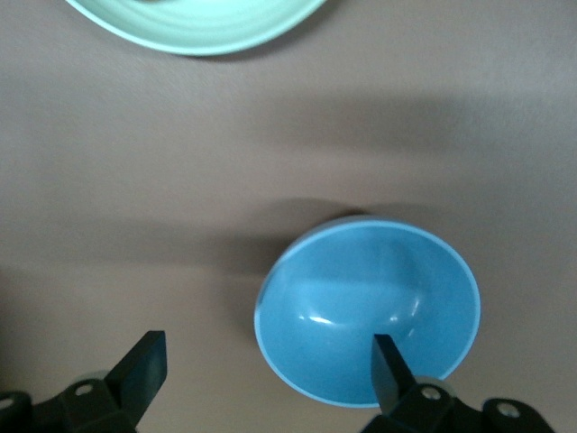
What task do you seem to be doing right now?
Possibly grasping or moving a bowl.
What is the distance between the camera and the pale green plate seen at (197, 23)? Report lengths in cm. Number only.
19.8
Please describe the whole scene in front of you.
I see a smooth greyish-beige surface with soft shadows across it. A shiny, empty-looking blue bowl is to the lower right, with one of my two black gripper fingers overlapping it and the other off to its left. Part of a pale green plate or shallow dish is visible at the top, cut off by the edge of the view.
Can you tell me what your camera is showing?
A blue bowl sits near my black gripper fingers on a plain greyish-beige surface, with part of a pale green dish at the top edge.
